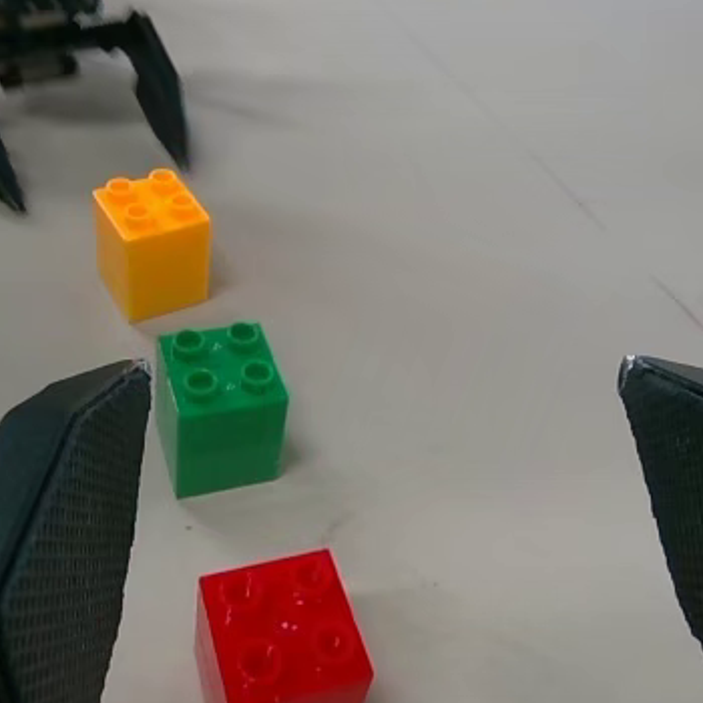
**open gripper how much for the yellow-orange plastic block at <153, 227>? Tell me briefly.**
roughly 1.7 inches

